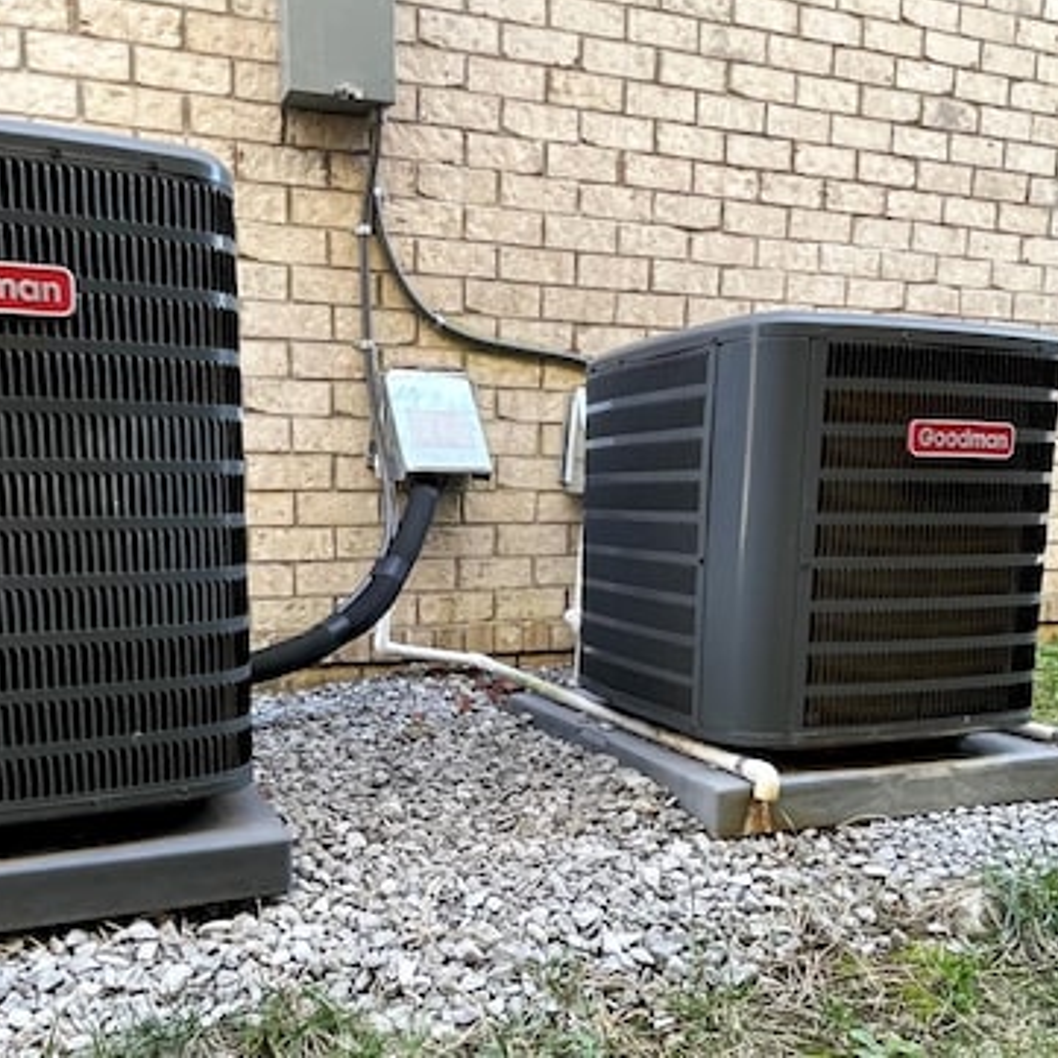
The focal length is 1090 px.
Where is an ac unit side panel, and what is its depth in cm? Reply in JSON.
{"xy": [646, 531], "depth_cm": 210.6}
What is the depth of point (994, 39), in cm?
328.7
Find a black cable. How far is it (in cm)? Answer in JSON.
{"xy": [411, 288], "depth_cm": 267.9}
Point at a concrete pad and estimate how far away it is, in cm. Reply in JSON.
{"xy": [839, 775], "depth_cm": 188.5}
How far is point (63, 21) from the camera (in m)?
2.35
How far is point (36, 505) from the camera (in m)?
1.40
